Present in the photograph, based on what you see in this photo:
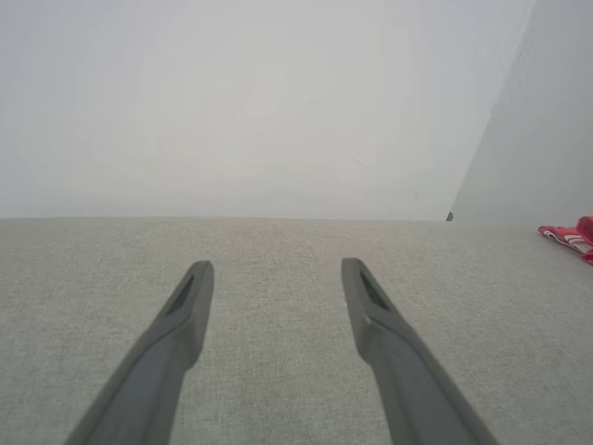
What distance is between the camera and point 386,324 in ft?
0.251

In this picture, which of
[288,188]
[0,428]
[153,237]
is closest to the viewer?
[0,428]

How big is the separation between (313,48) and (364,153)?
207 millimetres

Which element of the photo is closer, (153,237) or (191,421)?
(191,421)

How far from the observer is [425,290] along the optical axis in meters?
0.292

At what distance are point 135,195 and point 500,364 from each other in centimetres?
55.0

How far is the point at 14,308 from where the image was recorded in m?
0.222

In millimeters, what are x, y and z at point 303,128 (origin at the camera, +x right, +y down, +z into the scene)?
(11, -163, 555)

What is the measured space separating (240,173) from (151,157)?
0.151m

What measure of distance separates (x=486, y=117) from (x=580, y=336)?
0.479m

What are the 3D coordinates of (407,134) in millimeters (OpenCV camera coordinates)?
(206, -164, 606)

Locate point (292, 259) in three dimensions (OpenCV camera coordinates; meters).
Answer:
(-0.004, 0.035, 0.309)

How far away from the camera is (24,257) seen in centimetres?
27.4

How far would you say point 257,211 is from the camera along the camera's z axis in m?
0.618

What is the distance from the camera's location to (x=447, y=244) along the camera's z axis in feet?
1.218

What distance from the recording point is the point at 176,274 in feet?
0.892

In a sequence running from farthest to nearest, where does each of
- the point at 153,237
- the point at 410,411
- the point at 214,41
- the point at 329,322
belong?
the point at 214,41 → the point at 153,237 → the point at 329,322 → the point at 410,411

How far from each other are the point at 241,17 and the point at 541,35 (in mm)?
513

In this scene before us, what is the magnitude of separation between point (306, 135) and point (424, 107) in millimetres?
221

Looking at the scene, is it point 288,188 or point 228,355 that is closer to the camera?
point 228,355

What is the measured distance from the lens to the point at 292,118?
1.779ft

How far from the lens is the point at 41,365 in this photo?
18.7cm

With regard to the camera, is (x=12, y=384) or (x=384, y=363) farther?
(x=12, y=384)
